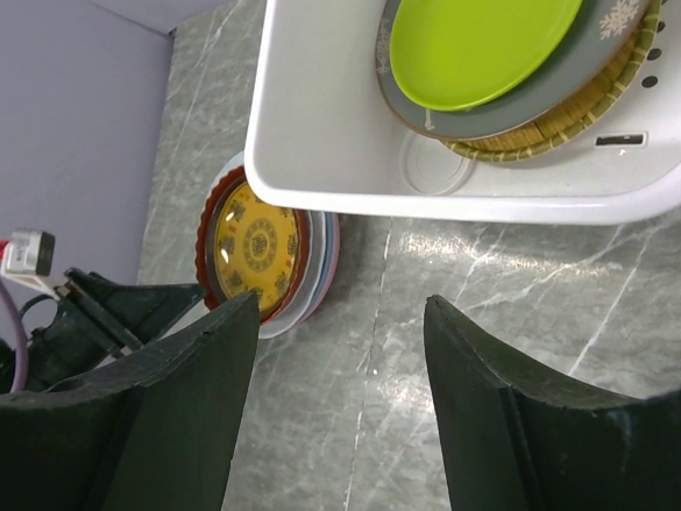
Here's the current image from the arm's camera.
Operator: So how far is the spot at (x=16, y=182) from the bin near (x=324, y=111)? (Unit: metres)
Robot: about 0.558 metres
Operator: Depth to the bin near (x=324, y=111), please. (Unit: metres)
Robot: about 0.360 metres
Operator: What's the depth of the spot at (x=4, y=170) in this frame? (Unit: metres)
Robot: about 0.663 metres
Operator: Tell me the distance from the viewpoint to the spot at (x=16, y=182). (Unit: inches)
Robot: about 26.6 inches
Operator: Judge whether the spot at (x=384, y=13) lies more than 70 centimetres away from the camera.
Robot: no
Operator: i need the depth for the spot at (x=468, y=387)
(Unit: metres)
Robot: about 0.088 metres
